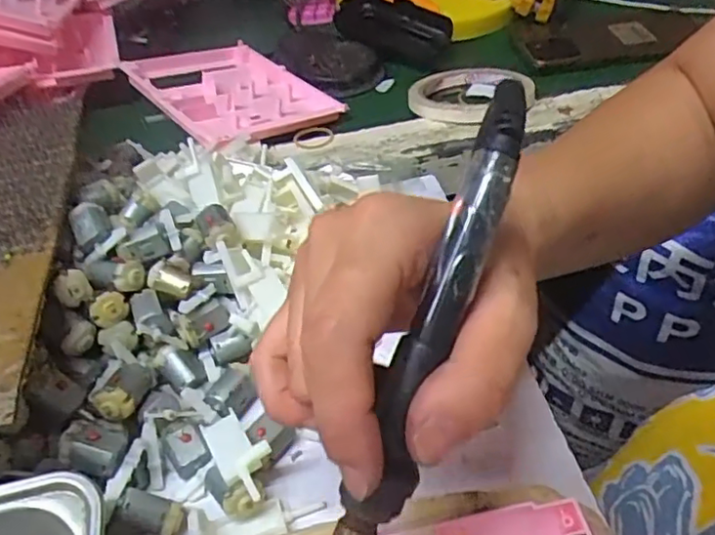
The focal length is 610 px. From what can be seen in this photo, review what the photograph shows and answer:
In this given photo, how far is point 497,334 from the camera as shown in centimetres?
17.9

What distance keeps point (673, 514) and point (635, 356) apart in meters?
0.41

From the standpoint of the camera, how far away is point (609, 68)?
548 mm

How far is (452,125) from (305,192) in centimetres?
14.6

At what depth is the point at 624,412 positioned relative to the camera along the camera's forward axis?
797 mm

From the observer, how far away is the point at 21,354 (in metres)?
0.26

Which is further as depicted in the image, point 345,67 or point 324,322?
point 345,67

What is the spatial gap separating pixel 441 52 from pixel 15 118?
366 mm

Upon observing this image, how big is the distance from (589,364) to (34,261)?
0.67 metres

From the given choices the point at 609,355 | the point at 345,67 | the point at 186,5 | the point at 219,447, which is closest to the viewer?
the point at 219,447

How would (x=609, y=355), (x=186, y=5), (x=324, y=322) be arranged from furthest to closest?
(x=609, y=355)
(x=186, y=5)
(x=324, y=322)

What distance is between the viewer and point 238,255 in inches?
13.82

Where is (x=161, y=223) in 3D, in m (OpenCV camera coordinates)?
(-0.115, -0.026, 0.359)

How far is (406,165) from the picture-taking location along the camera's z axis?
0.45 meters

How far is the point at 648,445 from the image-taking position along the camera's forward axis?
0.39m

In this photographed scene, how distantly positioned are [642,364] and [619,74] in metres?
0.35

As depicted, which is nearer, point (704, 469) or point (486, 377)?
point (486, 377)

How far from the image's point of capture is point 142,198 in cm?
37.8

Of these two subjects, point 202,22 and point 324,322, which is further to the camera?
point 202,22

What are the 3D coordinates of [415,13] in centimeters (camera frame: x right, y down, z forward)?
(5.6, -24.3, 58.4)

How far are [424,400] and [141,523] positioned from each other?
16.9 centimetres

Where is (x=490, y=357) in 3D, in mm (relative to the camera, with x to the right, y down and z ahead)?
(38, 26, 174)

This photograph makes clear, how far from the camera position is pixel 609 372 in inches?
29.83
